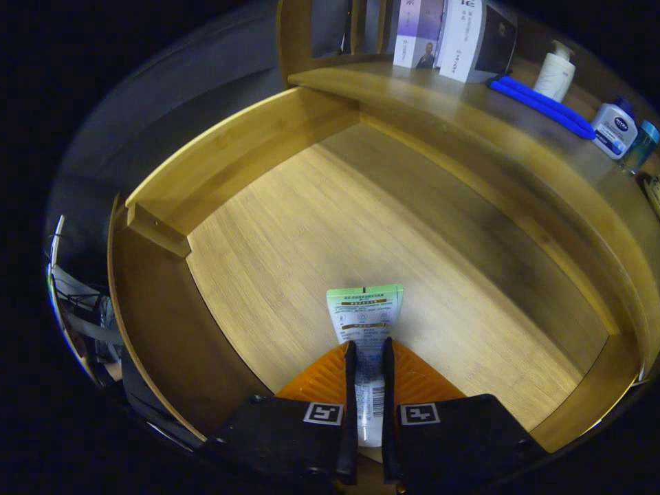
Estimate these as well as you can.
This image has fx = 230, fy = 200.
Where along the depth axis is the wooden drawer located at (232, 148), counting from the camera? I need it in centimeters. The camera is 19.4 cm from the wooden drawer located at (232, 148).
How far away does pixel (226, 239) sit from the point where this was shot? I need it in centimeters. 21.8 cm.
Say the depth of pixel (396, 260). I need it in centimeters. Close to 17.7 cm.
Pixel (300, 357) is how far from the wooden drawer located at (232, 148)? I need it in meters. It's about 0.228 m.
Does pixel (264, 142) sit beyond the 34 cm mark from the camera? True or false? false
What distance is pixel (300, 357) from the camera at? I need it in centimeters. The camera is 15.6 cm from pixel (300, 357).
